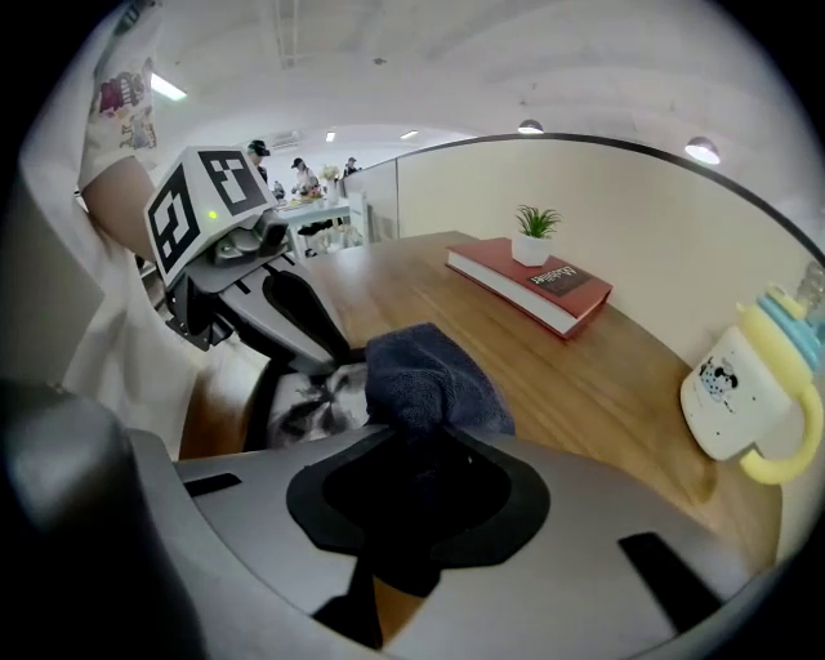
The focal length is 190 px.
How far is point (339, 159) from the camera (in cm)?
331.1
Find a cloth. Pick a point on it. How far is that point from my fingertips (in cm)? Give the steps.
Where the fingertips would meet: pixel (411, 419), depth ≈ 10.7 cm
Cloth: pixel (426, 374), depth ≈ 11.4 cm
Forward = object depth - fingertip depth = 11.4 - 10.7 = 0.7 cm
Right of the fingertips ≈ 0.8 cm
Down from the fingertips ≈ -2.5 cm
Distance = sqrt(forward^2 + right^2 + down^2) = sqrt(0.7^2 + 0.8^2 + (-2.5)^2) = 2.7 cm
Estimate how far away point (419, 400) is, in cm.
10.2
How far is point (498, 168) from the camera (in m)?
0.359
